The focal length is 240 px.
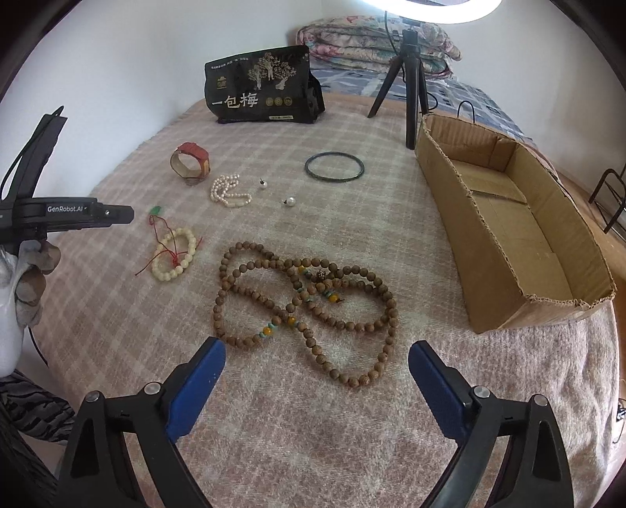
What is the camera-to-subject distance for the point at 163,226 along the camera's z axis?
0.775 feet

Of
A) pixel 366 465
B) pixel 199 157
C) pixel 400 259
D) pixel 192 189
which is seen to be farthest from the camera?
pixel 192 189

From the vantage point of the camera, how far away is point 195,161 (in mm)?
313

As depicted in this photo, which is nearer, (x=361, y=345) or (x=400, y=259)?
(x=361, y=345)

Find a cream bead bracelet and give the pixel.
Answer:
(174, 254)

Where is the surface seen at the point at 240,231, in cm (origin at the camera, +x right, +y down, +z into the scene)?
(-7.0, -3.8, 21.7)

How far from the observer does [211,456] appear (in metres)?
0.113

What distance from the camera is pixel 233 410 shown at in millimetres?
132

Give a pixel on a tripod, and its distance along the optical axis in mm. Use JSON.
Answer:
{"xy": [411, 78], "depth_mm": 251}

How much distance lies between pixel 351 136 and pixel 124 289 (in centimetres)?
36.2

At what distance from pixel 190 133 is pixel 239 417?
0.519m

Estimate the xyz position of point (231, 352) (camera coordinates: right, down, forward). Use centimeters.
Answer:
(-5.8, 5.7, 15.4)

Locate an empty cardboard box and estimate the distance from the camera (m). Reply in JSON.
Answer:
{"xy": [509, 219], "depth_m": 0.203}

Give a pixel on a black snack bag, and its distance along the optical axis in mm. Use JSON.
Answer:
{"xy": [262, 88], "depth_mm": 333}

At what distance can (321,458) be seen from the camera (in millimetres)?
113

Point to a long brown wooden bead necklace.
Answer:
[305, 309]

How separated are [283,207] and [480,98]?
1.195 m

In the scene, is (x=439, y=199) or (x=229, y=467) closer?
(x=229, y=467)

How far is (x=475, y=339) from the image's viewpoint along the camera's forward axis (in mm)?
144

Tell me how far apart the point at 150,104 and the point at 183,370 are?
2.193 feet

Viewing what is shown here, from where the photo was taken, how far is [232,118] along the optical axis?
0.396 meters

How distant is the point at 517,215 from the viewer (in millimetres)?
206
